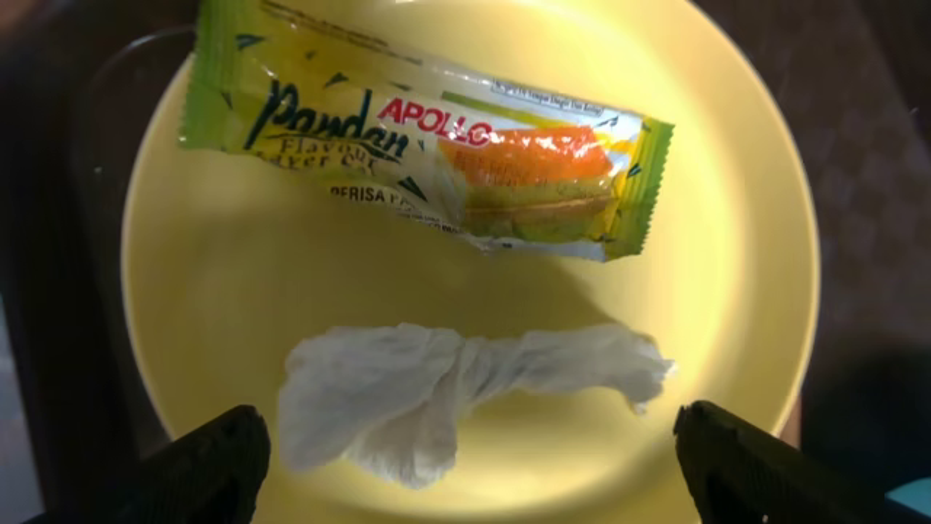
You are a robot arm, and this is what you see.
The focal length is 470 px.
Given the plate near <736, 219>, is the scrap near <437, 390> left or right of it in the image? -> left
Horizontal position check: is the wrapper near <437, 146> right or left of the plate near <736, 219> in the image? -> left
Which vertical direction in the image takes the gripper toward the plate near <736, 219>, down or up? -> up
